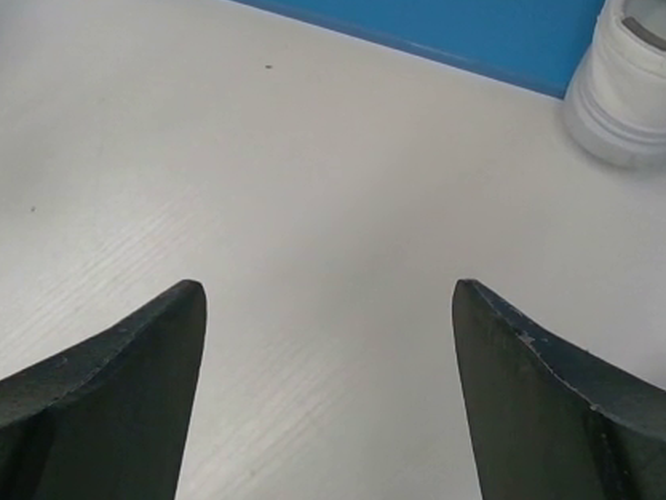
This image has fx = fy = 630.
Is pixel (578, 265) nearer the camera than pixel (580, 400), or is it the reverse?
pixel (580, 400)
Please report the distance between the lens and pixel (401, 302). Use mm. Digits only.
348
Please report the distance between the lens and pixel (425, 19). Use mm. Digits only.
393
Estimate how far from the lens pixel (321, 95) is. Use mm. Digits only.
394
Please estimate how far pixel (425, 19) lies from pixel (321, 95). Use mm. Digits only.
83
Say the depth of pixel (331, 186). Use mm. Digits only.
374
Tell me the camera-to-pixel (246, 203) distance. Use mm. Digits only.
377
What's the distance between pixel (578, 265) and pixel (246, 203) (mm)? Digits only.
194
